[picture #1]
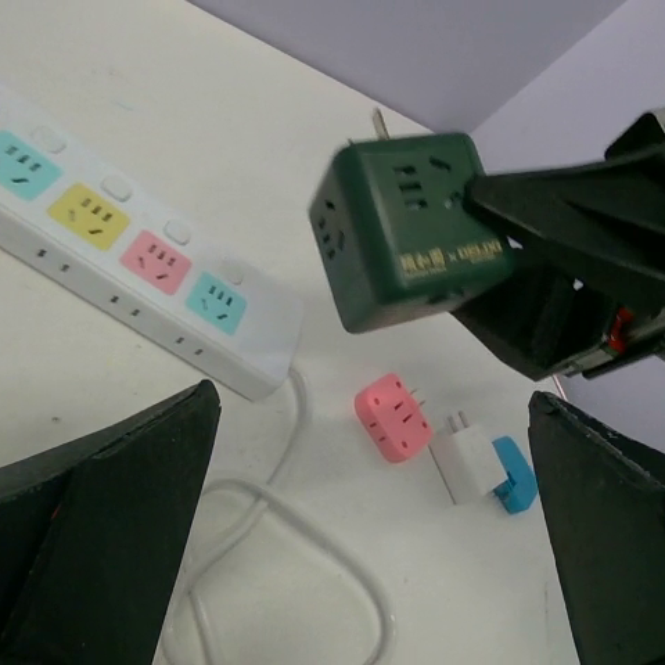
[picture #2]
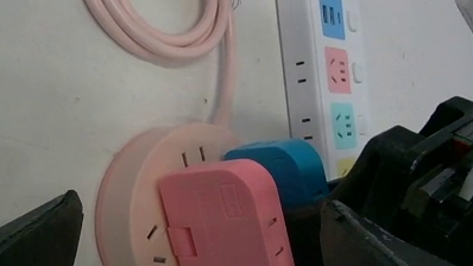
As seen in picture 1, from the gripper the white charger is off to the right.
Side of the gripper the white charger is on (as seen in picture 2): right
